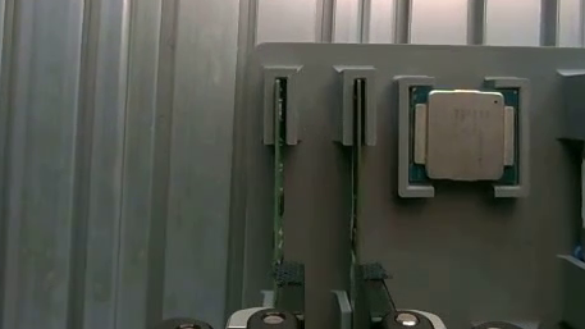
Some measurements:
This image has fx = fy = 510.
Check this for me: is the square silver processor narrower than 8cm? Answer: yes
Does the square silver processor need moving right or left to be centred horizontally in the frame? Answer: left
